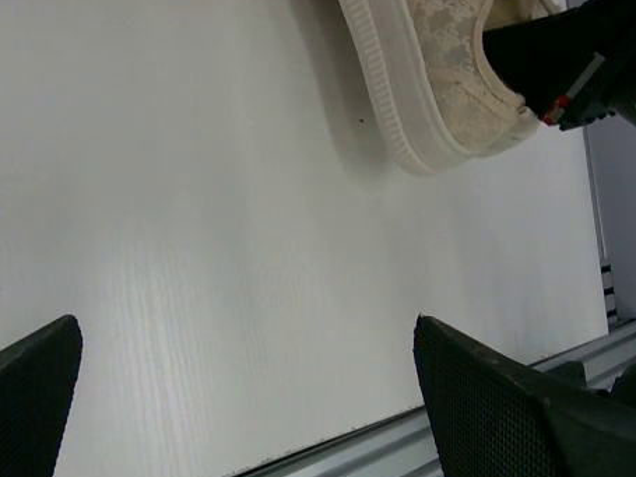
fingertip plane to the cream shoe @ (439, 41):
250mm
gripper lateral delta to the cream shoe @ (439, 41):
121mm right
